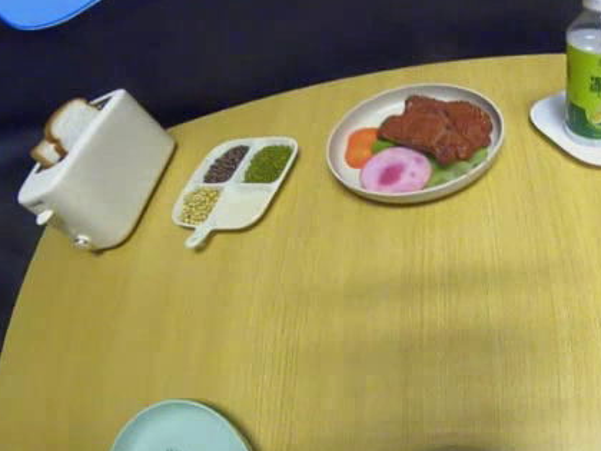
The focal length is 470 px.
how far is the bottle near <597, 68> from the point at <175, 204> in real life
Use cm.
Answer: Just about 55.0 cm.
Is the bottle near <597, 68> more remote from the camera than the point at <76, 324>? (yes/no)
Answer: No.
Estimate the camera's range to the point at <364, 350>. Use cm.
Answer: Close to 40.4 cm.
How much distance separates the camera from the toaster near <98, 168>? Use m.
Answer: It's 0.626 m away.
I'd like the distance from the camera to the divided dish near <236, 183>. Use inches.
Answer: Around 24.4 in.
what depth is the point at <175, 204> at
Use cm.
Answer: About 66.0 cm.
